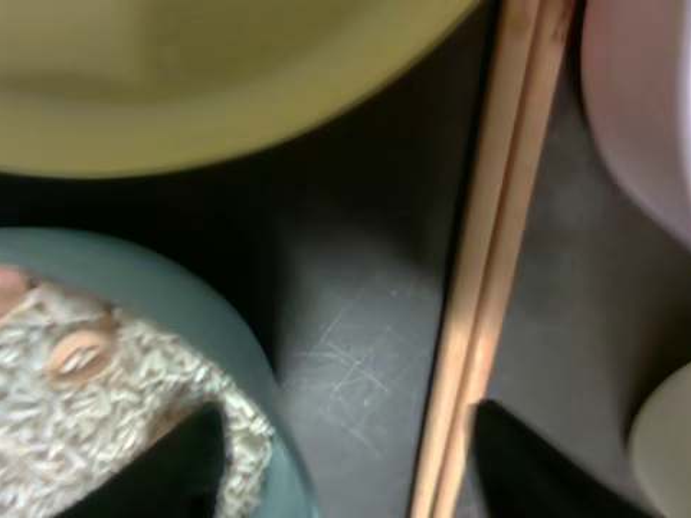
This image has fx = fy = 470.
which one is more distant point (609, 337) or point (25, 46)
Point (609, 337).

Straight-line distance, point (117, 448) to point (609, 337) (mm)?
134 mm.

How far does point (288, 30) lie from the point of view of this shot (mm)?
97 mm.

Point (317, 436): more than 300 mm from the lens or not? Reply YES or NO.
NO.

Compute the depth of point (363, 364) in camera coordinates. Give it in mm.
131 mm.

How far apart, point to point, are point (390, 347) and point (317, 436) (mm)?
36 mm.

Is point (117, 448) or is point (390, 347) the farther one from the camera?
Point (390, 347).

